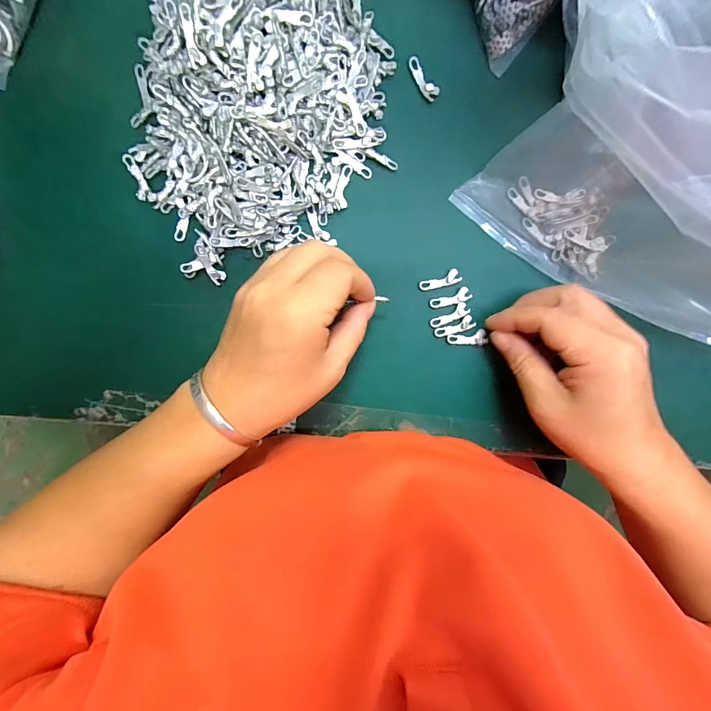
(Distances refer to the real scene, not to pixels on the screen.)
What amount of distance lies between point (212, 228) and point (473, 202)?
175 millimetres

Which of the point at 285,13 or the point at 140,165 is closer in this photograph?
the point at 285,13

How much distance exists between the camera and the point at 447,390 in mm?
279

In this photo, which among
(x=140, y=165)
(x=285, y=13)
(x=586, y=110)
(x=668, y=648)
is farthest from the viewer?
(x=140, y=165)

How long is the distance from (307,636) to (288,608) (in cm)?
1.1

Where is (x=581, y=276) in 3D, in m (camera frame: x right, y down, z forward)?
(0.156, -0.055, 0.265)

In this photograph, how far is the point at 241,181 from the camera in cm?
24.4

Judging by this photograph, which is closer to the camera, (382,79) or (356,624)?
(356,624)

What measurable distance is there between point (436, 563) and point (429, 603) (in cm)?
1.7

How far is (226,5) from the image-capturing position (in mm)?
212

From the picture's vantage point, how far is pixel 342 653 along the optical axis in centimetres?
13.4

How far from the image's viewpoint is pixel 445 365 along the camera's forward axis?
276 mm

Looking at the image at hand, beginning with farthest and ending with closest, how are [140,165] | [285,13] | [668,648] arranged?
[140,165] → [285,13] → [668,648]

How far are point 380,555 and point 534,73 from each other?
0.30 meters

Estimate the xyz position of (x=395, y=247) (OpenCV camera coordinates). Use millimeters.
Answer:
(28, -75, 265)

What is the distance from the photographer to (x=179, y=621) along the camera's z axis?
14.0 centimetres

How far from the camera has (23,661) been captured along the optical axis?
0.15 metres

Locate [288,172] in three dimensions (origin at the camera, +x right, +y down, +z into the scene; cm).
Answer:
(-4.4, -11.9, 24.9)

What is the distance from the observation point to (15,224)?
0.26 m

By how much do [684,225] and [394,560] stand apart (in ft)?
0.69

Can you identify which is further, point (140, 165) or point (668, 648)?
point (140, 165)

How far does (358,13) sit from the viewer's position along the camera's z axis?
237mm

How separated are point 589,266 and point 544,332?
8.0cm
